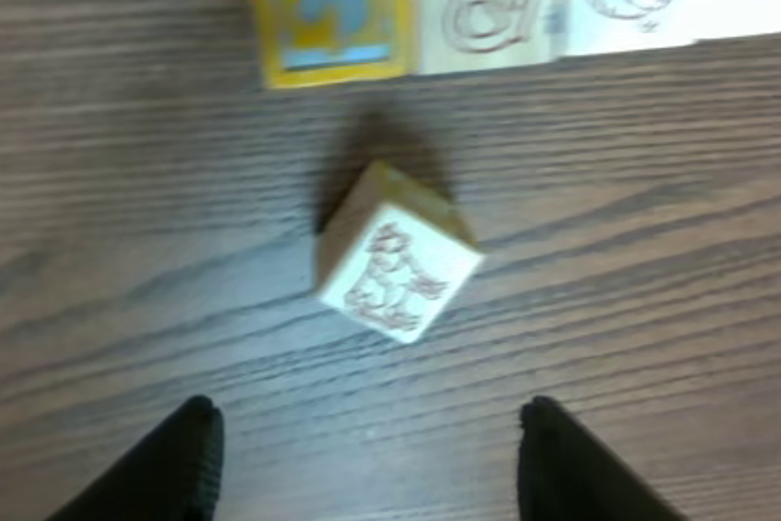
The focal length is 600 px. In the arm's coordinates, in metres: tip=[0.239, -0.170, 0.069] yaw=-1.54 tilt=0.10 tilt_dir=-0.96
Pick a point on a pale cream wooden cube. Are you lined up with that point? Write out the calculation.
Pale cream wooden cube: at (398, 262)
Going straight down, the gripper lands at: (340, 278)
Error right in the image ≈ 0.013 m
Error up in the image ≈ 0.004 m
Image right, in the arm's axes = (cos(yaw), sin(yaw)) = (cos(-1.54), sin(-1.54)) = (0.031, -1.000)
Image up, in the arm's axes = (-sin(yaw), cos(yaw)) = (1.000, 0.031)
Move = error right · image right + error up · image up = 0.013 · (0.031, -1.000) + 0.004 · (1.000, 0.031) = (0.004, -0.013) m
Goal = tip + move = (0.239, -0.170) + (0.004, -0.013) = (0.243, -0.183) m
Length of the move = √(0.004² + (-0.013)²) = 0.014 m
Lined up (within 0.02 m)? 0.014 < 0.02, so yes
